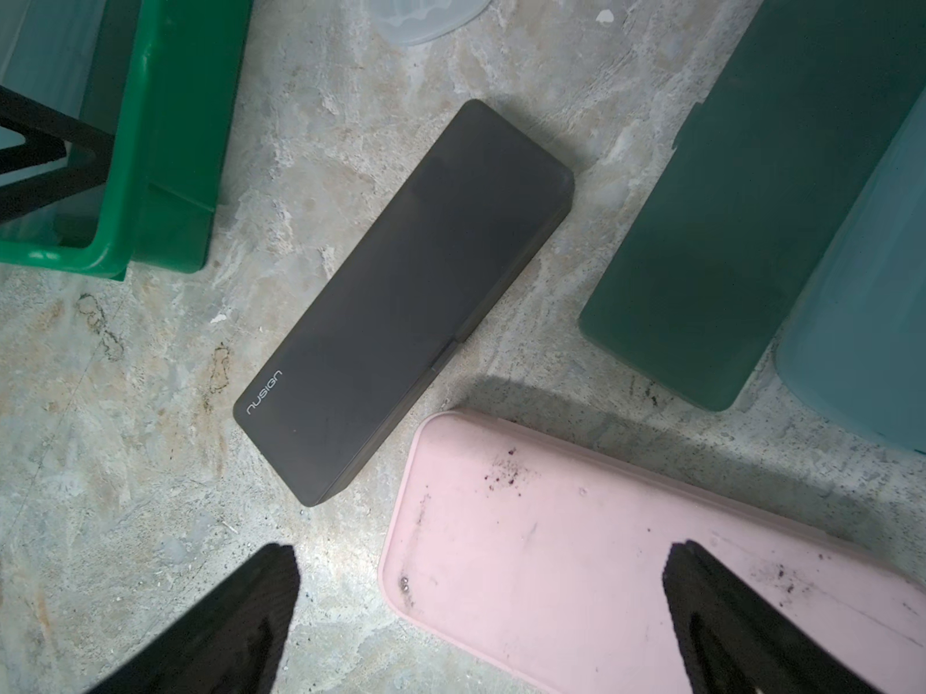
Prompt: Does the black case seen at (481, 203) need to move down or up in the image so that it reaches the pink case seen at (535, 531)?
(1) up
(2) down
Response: (2)

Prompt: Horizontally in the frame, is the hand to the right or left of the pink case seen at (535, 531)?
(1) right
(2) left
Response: (2)

